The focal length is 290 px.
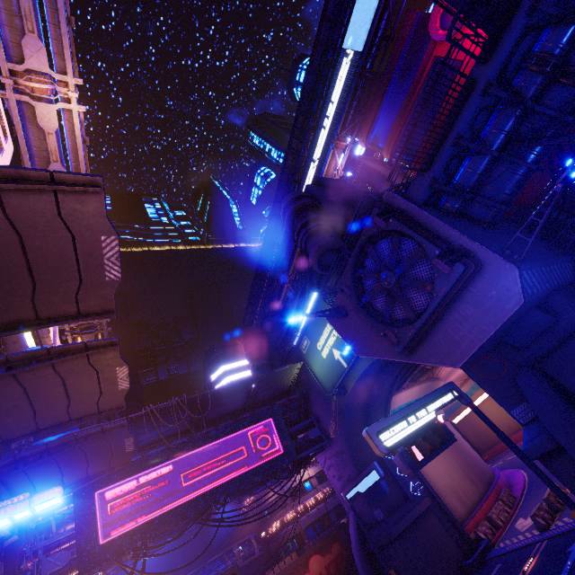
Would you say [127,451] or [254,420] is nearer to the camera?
[127,451]

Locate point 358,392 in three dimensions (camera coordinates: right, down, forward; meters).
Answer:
(5.75, 8.43, 23.16)

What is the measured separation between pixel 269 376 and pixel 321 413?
23.4 ft

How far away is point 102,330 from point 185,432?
9852 mm

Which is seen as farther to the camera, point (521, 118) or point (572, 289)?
point (572, 289)

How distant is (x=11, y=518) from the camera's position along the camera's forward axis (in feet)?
10.6

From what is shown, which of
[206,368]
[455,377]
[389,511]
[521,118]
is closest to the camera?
[521,118]

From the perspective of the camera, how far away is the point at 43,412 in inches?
366

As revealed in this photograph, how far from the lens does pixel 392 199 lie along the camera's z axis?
11.6 m

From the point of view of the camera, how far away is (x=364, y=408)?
24.5 meters

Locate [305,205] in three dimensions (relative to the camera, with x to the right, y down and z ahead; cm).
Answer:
(141, -631, 2206)

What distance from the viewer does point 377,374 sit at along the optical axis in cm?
2309

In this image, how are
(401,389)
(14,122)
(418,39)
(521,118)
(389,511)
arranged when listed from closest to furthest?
(521,118) → (14,122) → (389,511) → (401,389) → (418,39)

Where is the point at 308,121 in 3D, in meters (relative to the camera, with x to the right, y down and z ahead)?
(2.98, -23.42, 40.62)

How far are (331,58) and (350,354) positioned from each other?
129 feet

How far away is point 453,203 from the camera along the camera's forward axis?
1116 cm

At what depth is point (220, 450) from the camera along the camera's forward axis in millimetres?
20812

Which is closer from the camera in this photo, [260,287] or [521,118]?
[521,118]

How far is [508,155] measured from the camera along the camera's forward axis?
10078 mm

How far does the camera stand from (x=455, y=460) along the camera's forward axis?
27500 mm

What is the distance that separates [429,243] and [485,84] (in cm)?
507

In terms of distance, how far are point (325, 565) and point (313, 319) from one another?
33.9m

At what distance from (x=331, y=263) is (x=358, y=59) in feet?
99.9
